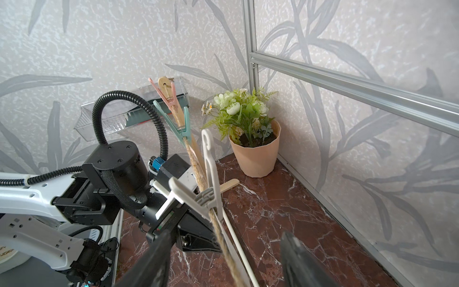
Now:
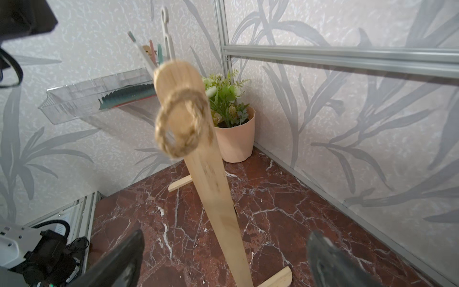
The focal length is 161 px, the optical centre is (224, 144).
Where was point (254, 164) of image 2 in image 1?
[275, 182]
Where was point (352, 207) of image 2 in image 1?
[384, 252]
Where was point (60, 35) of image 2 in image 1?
[90, 54]
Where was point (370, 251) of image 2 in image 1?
out of view
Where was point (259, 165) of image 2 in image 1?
[281, 183]
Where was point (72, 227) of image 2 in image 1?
[105, 228]
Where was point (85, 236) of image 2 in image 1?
[116, 236]
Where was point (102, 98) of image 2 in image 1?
[129, 112]
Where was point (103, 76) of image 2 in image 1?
[129, 90]
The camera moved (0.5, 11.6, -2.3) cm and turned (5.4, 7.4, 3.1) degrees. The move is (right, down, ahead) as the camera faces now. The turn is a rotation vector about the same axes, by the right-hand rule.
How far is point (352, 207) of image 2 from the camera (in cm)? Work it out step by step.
Same point in image 1: (384, 252)
Lens distortion: small, but non-square pixels can throw off triangulation
Depth by eye ≈ 48.1 cm
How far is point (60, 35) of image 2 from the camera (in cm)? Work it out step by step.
Same point in image 1: (90, 54)
Lens distortion: small, but non-square pixels can throw off triangulation
Depth by eye ≈ 47.8 cm
